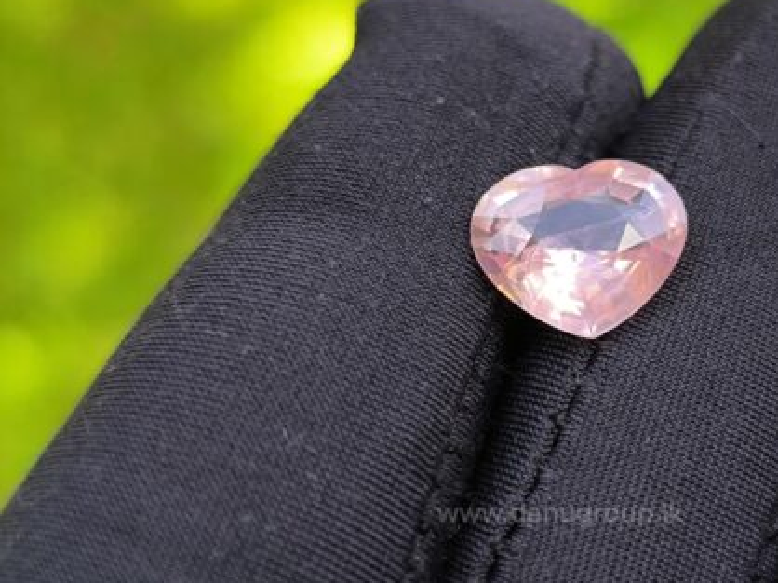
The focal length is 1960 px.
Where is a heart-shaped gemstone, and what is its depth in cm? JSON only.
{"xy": [579, 241], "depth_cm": 10.7}
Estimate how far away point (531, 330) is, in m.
0.10
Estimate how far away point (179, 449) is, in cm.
9.3
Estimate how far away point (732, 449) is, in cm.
9.9
